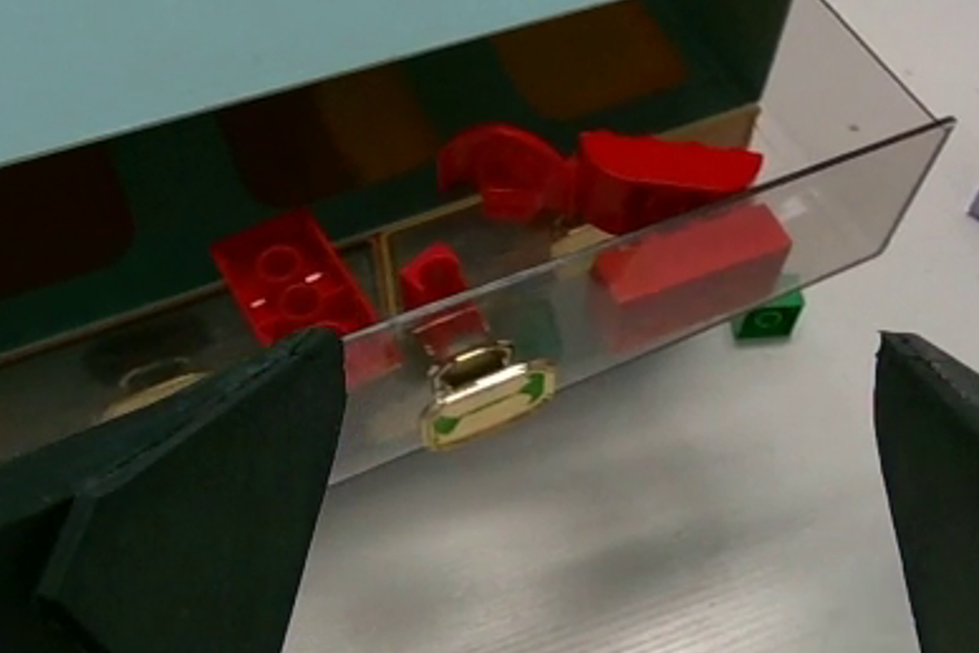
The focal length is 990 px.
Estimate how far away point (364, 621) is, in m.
0.41
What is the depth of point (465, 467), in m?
0.46
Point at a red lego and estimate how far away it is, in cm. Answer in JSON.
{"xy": [291, 283], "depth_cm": 30.0}
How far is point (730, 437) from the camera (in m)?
0.49
